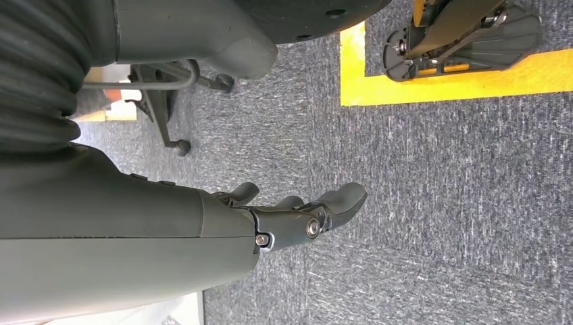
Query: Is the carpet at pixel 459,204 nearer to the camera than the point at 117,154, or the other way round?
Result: the carpet at pixel 459,204
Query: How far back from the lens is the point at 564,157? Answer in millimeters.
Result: around 572 millimeters
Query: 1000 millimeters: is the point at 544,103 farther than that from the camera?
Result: no
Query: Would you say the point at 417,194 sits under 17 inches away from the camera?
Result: no
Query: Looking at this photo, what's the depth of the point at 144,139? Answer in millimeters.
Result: around 1556 millimeters
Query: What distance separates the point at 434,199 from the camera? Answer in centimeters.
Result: around 72.0 centimeters
